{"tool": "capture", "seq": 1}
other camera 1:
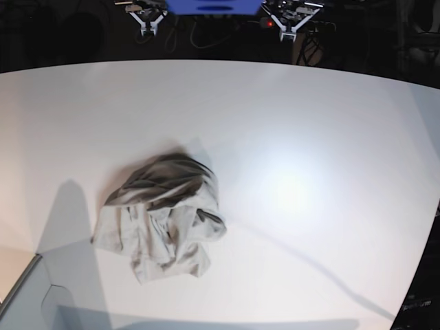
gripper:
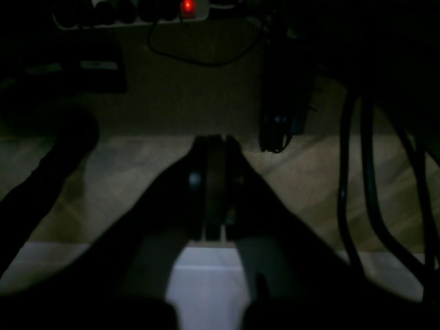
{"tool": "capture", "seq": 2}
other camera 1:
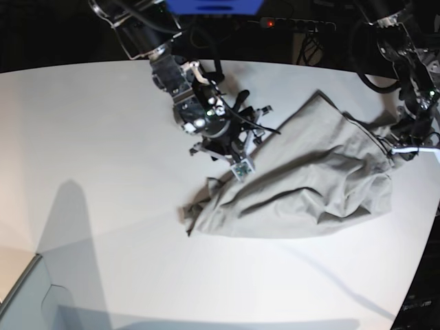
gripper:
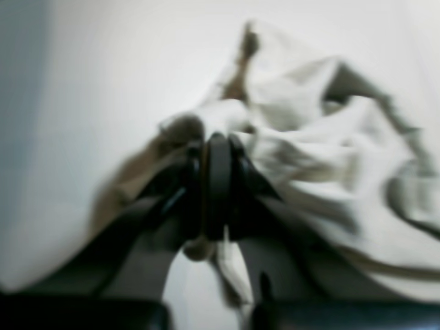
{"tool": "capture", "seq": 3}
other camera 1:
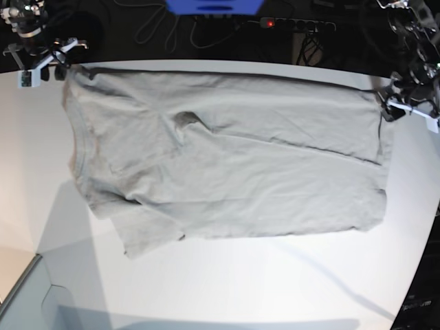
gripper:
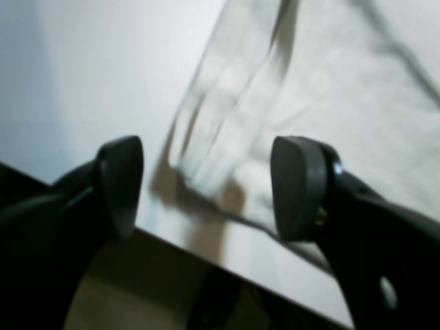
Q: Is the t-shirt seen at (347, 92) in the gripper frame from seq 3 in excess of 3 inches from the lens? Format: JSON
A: {"result": true}
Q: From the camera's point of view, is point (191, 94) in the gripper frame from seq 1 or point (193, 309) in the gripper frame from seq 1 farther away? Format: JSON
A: {"result": "point (193, 309) in the gripper frame from seq 1"}
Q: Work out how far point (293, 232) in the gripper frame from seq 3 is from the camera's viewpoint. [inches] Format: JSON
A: {"result_in": 3.2}
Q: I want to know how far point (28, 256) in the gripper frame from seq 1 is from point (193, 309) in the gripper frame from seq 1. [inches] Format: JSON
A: {"result_in": 30.4}
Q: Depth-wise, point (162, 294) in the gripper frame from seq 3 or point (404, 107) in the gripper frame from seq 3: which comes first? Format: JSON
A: {"result": "point (404, 107) in the gripper frame from seq 3"}
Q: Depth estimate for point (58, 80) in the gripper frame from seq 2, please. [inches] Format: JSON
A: {"result_in": 7.8}
